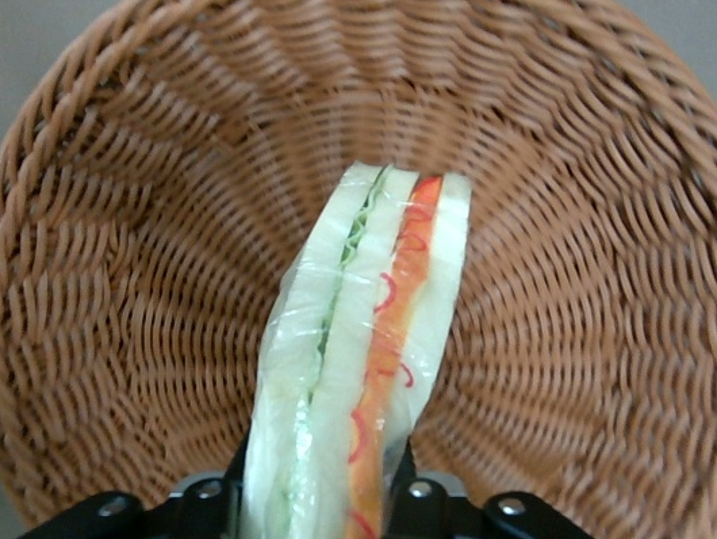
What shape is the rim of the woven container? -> Round
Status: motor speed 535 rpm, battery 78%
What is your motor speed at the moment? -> 535 rpm
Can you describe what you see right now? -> I see a plastic-wrapped sandwich with green and orange-red fillings held between my black gripper fingers, above a brown woven basket.
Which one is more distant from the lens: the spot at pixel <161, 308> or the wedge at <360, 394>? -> The spot at pixel <161, 308>
